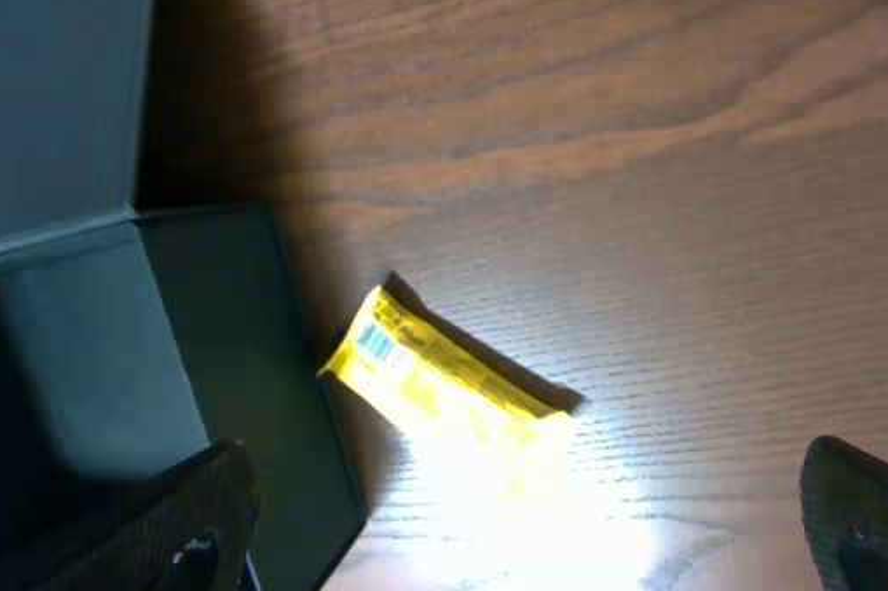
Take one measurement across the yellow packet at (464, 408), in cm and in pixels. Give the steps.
Real size ≈ 11.4 cm
Endpoints: (350, 331), (546, 464)
Size in the image = sqrt((546 - 350)^2 + (464 - 331)^2) = 237 px
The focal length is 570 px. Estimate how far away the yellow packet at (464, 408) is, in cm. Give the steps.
Distance = focal length * real size / size in the image = 570 * 11.4 / 237 = 27.4 cm
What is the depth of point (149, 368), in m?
0.31
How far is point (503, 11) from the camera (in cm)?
24.2
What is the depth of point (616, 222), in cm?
25.1
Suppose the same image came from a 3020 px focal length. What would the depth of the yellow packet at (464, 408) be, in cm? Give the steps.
Distance = focal length * real size / size in the image = 3020 * 11.4 / 237 = 145.3 cm
